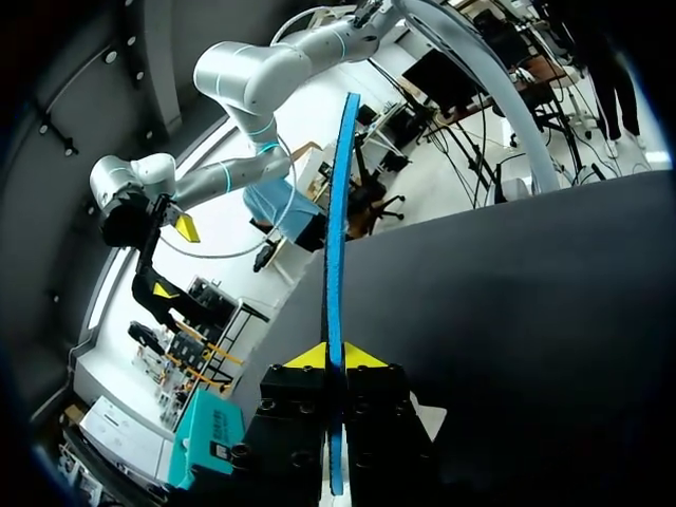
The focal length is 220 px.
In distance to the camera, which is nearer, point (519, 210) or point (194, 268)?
point (519, 210)

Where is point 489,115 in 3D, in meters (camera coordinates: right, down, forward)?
(1.948, -1.820, 1.889)

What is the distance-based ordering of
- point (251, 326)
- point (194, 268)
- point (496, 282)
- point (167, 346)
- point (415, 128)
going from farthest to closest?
point (415, 128)
point (251, 326)
point (194, 268)
point (167, 346)
point (496, 282)

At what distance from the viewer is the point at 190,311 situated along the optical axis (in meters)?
1.84

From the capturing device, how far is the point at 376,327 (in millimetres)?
367

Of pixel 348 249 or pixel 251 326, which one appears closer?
pixel 348 249

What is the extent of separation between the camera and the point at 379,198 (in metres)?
2.45

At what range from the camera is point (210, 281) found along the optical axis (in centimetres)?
270.5

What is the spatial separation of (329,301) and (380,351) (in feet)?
0.90

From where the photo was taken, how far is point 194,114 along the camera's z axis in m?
2.23

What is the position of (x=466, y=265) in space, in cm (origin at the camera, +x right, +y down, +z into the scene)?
(19.0, 1.0, 28.7)

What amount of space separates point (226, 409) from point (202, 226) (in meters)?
2.81

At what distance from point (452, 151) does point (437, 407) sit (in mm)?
2804

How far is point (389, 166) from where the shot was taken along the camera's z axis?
3.47 m

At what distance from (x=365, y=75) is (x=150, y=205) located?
5.65m

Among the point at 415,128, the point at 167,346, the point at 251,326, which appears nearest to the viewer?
the point at 167,346

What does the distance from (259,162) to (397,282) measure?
0.54 meters

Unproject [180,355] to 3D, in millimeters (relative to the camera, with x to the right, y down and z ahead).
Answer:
(-1937, 1199, 2079)

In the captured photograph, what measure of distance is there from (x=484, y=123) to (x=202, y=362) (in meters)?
3.26

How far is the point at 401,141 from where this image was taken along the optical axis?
12.592 ft

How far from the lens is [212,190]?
1.689 feet

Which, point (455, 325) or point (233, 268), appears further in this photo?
point (233, 268)

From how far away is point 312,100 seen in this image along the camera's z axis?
3.44 m
